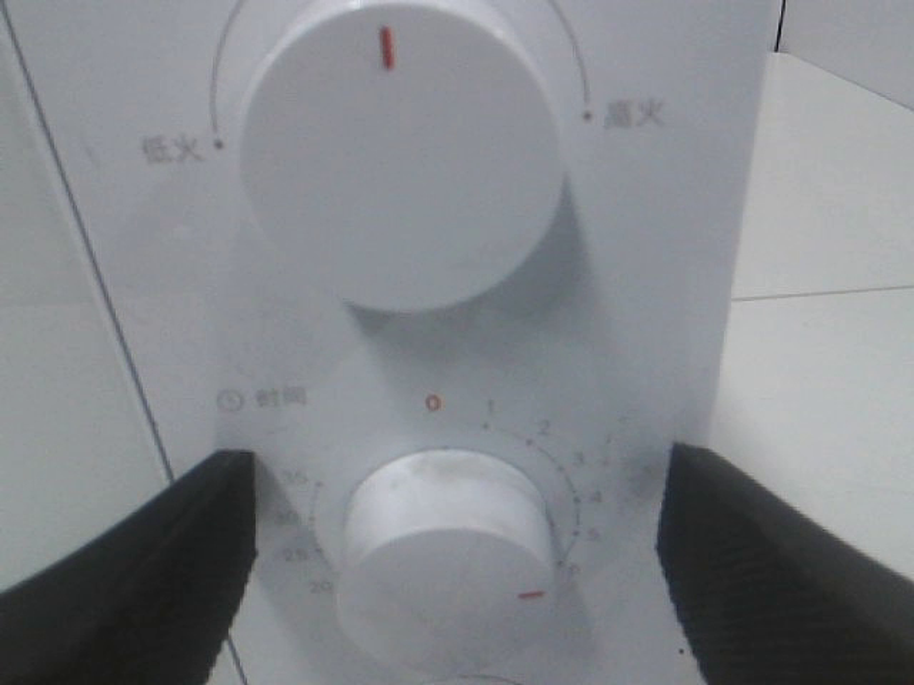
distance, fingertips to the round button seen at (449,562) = 11mm.
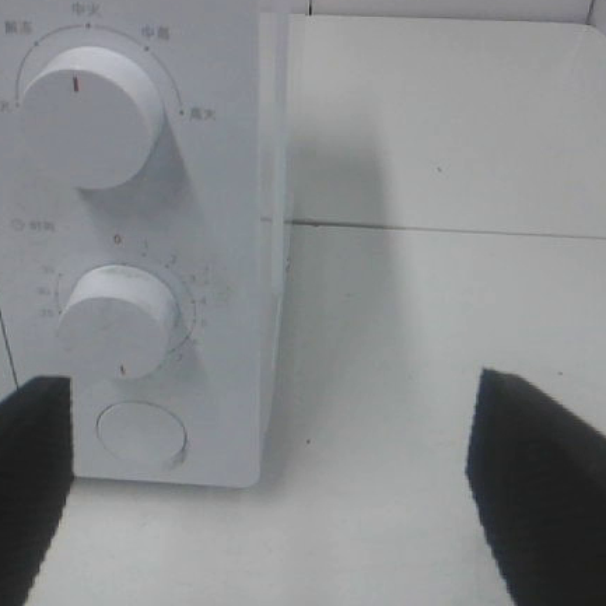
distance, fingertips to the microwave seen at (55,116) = 112mm.
